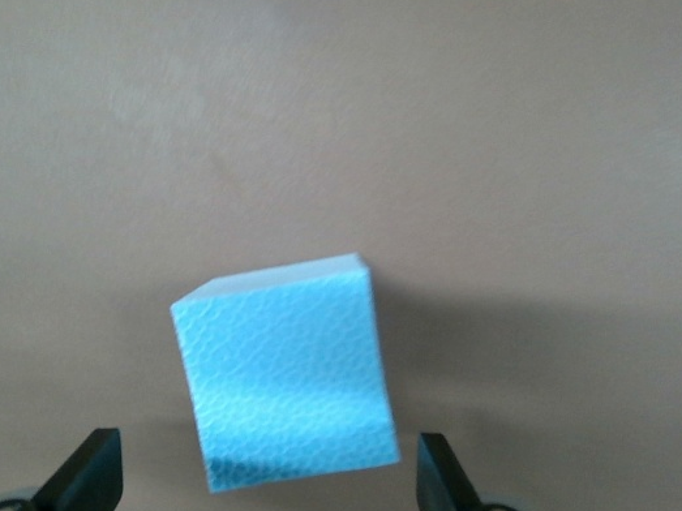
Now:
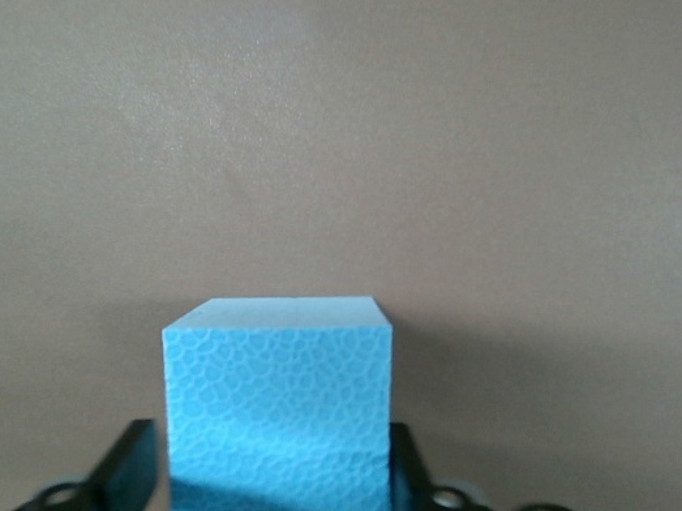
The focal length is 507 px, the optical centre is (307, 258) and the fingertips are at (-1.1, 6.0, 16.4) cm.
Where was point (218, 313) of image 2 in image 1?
[218, 286]
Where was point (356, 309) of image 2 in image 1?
[338, 263]
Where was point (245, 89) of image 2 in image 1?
[223, 79]
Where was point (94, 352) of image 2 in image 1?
[110, 331]
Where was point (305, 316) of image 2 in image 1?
[293, 275]
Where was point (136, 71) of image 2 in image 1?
[121, 71]
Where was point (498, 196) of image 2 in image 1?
[465, 157]
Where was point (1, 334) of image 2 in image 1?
[23, 323]
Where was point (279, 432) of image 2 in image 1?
[286, 376]
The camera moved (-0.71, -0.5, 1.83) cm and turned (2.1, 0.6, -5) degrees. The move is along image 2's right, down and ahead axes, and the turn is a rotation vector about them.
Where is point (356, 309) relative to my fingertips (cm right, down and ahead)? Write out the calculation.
Same point in image 1: (338, 263)
Lens distortion: small
Without the rotation = (338, 263) rotated by (-2.1, -0.6, 5) degrees = (331, 284)
Shift in x = 331 - 356 = -25 px
Pixels from centre = 331 - 307 = 24 px
Depth = (focal length × move right - pixels from centre × move ahead) / shift = (507 × (-0.71) - 24 × 1.83) / (-25) = (-359.97 - 43.92) / (-25) = -403.89 / (-25) = 16.2 cm
Right of the camera = (x - centre x) × depth / focal length = (356 - 307) × 16.2 / 507 = 1.6 cm
Down from the camera = (y - centre y) × depth / focal length = (309 - 258) × 16.2 / 507 = 1.6 cm
Offset = (right, down, depth) - fingertips = (1.6, 1.6, 16.2) - (-1.1, 6.0, 16.4) = (2.7, -4.4, -0.2) cm
Between the fingers? no
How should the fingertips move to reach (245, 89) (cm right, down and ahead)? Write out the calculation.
Same point in image 1: (223, 79)
Lens distortion: small, but there's too little parallax to triangulate reliably
Depth ≈ 18.5 cm
Right of the camera = (x - centre x) × depth / focal length = (245 - 307) × 18.5 / 507 = -2.3 cm
Down from the camera = (y - centre y) × depth / focal length = (89 - 258) × 18.5 / 507 = -6.2 cm
Offset = (right, down, depth) - fingertips = (-2.3, -6.2, 18.5) - (-1.1, 6.0, 16.4) = (-1.2, -12.2, 2.1) cm
Between the fingers? no
